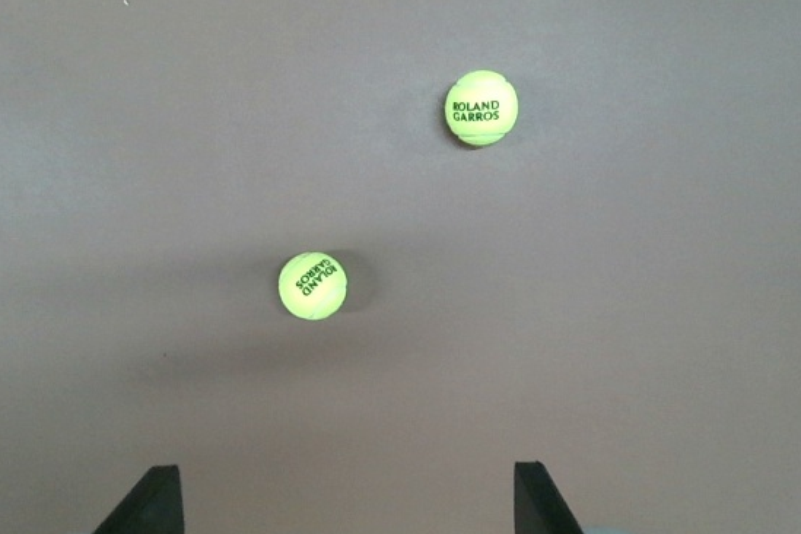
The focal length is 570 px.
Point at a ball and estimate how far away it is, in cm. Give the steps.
Location: (480, 108)
Endpoints: (455, 134), (506, 82)
Size in the image = √((506 - 455)² + (134 - 82)²) = 73 px
Real size ≈ 6.5 cm
Depth = focal length · real size / size in the image = 570 · 6.5 / 73 = 50.8 cm
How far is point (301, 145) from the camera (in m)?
0.578
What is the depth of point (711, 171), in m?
0.580
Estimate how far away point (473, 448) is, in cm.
63.7
